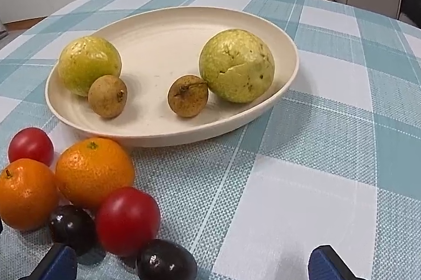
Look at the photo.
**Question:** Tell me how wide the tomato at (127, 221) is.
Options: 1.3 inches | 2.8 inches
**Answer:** 1.3 inches

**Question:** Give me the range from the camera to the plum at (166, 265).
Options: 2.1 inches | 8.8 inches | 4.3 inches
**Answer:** 4.3 inches

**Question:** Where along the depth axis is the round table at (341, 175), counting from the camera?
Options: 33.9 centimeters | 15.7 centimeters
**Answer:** 15.7 centimeters

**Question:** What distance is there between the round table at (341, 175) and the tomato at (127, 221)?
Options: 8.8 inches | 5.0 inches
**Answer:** 5.0 inches

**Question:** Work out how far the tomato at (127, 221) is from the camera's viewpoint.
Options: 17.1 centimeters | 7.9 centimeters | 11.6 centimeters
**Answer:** 11.6 centimeters

